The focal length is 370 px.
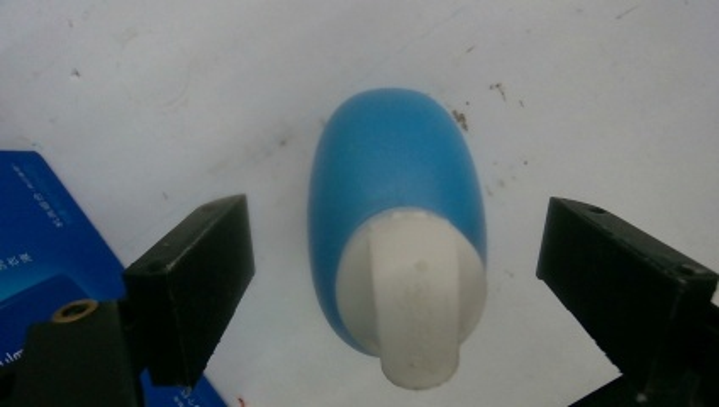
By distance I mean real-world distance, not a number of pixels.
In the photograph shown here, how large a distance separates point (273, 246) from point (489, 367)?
0.19 meters

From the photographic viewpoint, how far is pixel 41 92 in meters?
0.25

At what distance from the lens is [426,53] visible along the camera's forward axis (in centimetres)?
25.0

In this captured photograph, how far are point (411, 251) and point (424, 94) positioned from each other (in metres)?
0.20

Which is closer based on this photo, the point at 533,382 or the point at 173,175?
the point at 173,175

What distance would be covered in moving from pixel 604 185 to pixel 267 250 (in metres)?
0.25

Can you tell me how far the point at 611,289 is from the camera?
7.9cm

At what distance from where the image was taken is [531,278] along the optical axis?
273mm

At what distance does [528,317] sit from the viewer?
0.28 meters

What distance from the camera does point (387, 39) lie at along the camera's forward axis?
0.815ft

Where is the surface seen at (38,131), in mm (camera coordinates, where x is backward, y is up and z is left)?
(-256, 51, 226)

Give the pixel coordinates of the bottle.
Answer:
(394,170)

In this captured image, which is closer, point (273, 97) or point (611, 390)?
point (273, 97)

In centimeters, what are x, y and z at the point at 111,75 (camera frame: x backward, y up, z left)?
(-25.1, 8.8, 17.1)

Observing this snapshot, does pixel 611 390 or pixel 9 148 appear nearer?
pixel 9 148

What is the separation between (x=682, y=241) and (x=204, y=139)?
1.164ft

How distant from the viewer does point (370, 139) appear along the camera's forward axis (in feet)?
0.33

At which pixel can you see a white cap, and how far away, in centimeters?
(412,297), 7.1 centimeters

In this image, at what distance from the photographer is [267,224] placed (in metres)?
0.27
